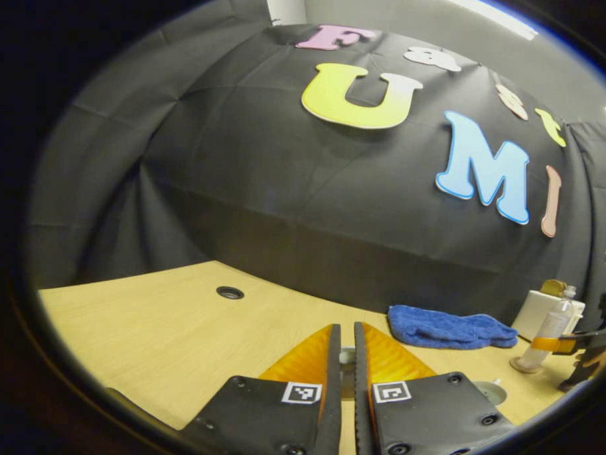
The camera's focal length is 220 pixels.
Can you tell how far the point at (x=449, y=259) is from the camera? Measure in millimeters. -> That's 447 millimeters.
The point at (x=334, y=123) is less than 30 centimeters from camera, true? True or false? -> false
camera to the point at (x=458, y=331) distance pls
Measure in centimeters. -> 31.7 centimeters or so.
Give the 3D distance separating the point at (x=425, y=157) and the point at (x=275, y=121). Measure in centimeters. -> Somewhere around 42.0 centimeters.
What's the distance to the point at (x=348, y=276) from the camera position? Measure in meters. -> It's about 0.497 meters away.
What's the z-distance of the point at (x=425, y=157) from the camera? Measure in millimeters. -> It's roughly 462 millimeters from the lens.
